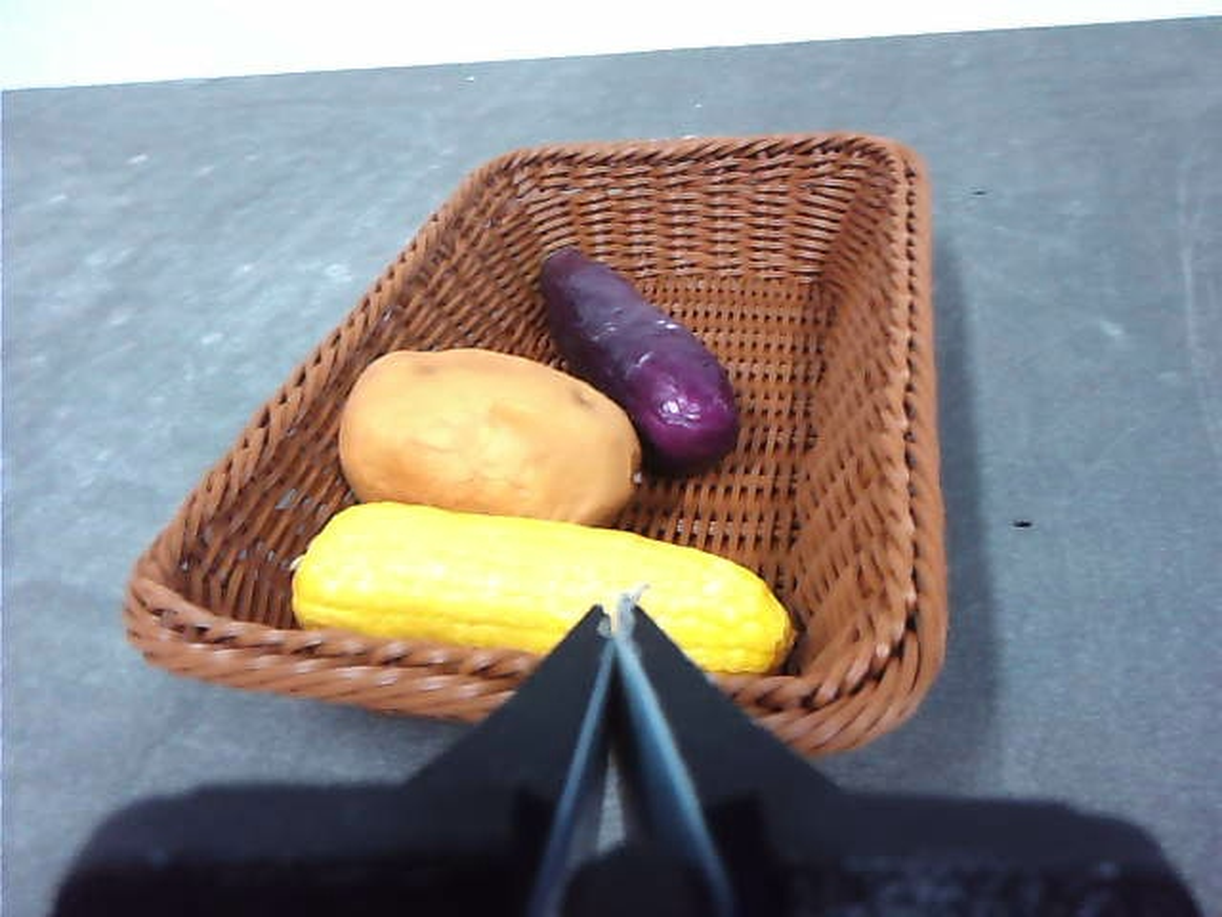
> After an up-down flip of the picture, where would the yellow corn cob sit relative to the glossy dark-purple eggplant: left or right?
Left.
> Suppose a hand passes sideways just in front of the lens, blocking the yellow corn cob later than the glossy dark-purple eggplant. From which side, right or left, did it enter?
Right.
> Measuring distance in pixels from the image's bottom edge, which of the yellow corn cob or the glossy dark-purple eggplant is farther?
The glossy dark-purple eggplant.
